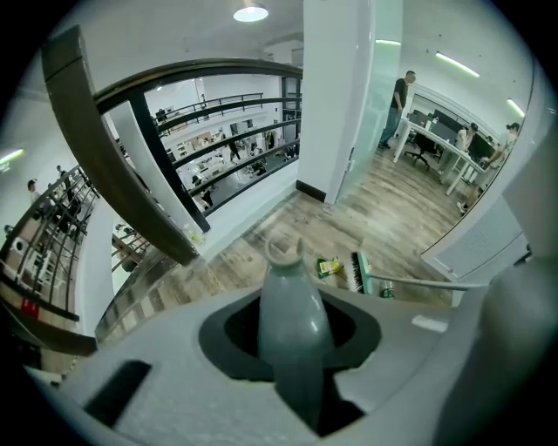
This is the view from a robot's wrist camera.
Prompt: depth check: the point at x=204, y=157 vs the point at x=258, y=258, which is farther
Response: The point at x=204, y=157

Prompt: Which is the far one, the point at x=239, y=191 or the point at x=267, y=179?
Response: The point at x=267, y=179

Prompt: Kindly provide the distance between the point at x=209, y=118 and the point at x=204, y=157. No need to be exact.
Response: Approx. 2.0 m

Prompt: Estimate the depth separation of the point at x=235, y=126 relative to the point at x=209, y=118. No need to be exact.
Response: Approx. 1.2 m

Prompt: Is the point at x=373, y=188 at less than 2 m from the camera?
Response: Yep

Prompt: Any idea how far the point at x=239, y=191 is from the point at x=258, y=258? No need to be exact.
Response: Approx. 0.5 m

